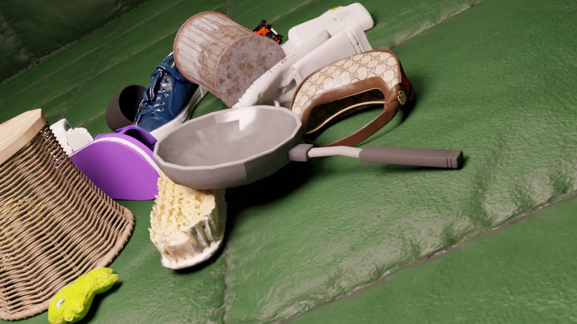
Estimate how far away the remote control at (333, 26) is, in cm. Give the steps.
Edges: (283, 44), (373, 22)
Real span across the view ≈ 15.6 cm
Span in the image = √((373 − 283)² + (44 − 22)²) = 93 px
Focal length ≈ 680 px
Depth = focal length × real span ÷ span in the image = 680 × 15.6 ÷ 93 = 114.1 cm
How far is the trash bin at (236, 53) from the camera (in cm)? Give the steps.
Edges: (181, 26), (257, 78)
Real span across the view ≈ 15.3 cm
Span in the image = √((257 − 181)² + (78 − 26)²) = 92 px
Depth = focal length × real span ÷ span in the image = 680 × 15.3 ÷ 92 = 113.1 cm
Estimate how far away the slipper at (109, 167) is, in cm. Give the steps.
Edges: (71, 159), (154, 159)
Real span across the view ≈ 12.9 cm
Span in the image = 154 − 71 = 83 px
Depth = focal length × real span ÷ span in the image = 680 × 12.9 ÷ 83 = 105.7 cm
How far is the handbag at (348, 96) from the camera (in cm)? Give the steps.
Edges: (303, 135), (410, 81)
Real span across the view ≈ 14.8 cm
Span in the image = √((410 − 303)² + (135 − 81)²) = 120 px
Depth = focal length × real span ÷ span in the image = 680 × 14.8 ÷ 120 = 83.9 cm
